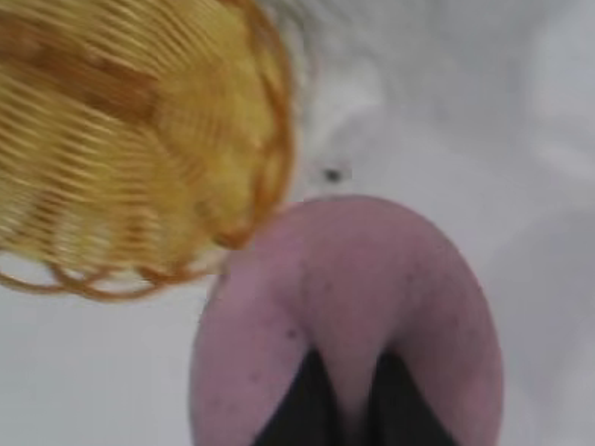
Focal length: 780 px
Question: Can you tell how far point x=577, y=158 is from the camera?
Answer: The depth is 239 millimeters.

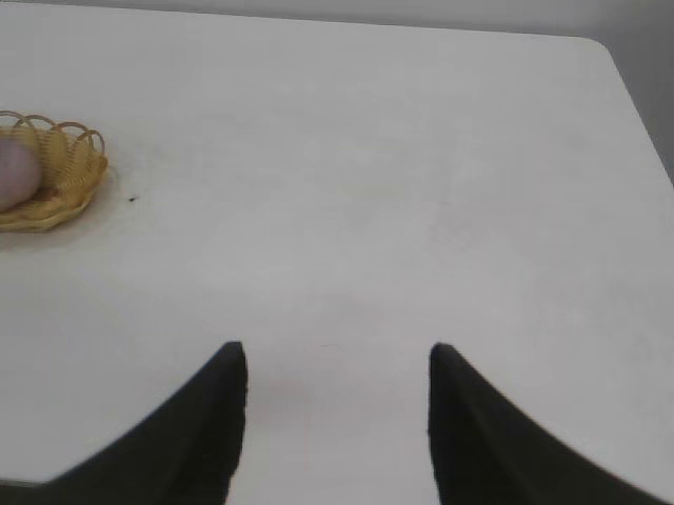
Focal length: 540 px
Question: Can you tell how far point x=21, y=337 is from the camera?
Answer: The depth is 379 millimeters.

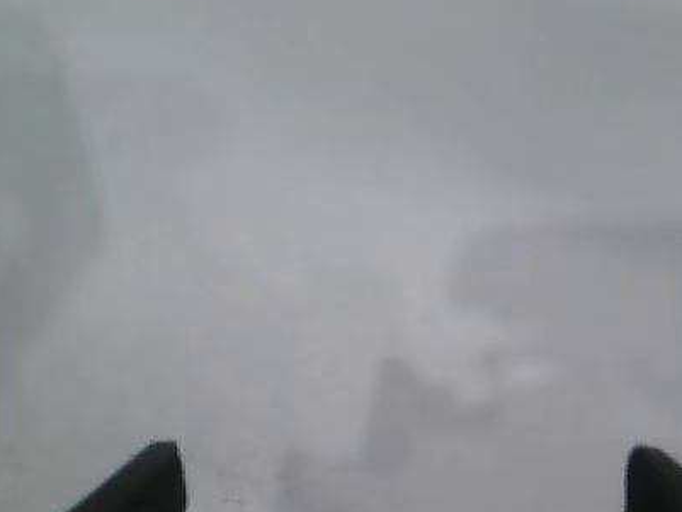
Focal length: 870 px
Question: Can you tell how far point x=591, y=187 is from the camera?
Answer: The depth is 238 millimeters.

